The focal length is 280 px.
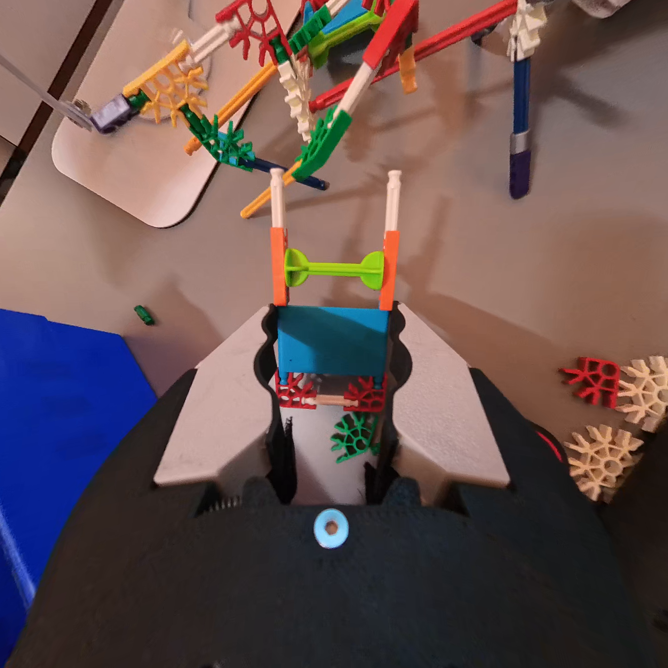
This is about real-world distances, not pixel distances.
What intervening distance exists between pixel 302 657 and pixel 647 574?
171 millimetres

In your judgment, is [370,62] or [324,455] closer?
[370,62]

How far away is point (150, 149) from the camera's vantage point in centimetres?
22.6

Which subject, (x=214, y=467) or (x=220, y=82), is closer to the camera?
(x=214, y=467)

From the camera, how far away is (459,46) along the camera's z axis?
180 millimetres

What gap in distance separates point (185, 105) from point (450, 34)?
4.98 inches

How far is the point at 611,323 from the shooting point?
0.149 metres

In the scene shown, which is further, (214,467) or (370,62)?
(370,62)

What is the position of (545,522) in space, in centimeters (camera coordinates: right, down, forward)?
(4.0, 3.6, 5.3)

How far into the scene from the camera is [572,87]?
0.534 ft

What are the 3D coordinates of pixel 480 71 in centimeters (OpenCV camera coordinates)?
(9.2, -16.5, 17.6)

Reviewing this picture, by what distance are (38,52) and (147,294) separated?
0.284m

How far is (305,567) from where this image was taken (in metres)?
0.045

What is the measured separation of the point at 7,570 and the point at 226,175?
0.341 metres

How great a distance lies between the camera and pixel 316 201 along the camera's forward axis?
19.4cm

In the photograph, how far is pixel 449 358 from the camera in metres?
0.095

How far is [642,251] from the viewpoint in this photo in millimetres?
149
